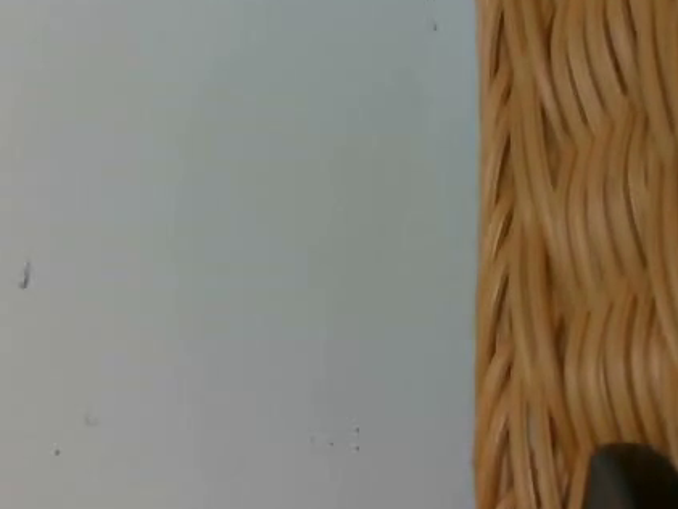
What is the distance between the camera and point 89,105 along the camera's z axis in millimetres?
249

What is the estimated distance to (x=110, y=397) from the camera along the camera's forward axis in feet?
0.801

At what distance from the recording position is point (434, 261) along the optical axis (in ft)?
1.003

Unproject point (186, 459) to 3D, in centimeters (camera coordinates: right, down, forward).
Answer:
(-3.9, 5.2, 25.4)

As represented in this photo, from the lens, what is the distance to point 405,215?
0.988 ft

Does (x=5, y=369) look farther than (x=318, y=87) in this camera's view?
No

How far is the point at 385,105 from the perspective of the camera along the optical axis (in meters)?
0.301

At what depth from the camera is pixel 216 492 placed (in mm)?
258

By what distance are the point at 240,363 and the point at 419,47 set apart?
117mm

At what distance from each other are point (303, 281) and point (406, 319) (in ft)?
0.124

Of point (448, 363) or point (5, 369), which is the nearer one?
point (5, 369)

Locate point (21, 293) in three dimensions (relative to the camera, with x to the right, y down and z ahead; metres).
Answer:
(-0.075, 0.009, 0.234)

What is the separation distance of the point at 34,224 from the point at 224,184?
0.053 m

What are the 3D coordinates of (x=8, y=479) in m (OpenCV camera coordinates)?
(-0.075, 0.051, 0.229)

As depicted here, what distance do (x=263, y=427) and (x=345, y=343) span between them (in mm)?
35

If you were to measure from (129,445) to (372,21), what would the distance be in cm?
14.5

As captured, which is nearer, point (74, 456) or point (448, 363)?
point (74, 456)

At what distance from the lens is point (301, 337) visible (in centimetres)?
27.7

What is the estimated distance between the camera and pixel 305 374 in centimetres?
27.6

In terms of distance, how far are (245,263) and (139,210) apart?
0.109 feet

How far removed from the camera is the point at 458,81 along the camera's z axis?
319mm
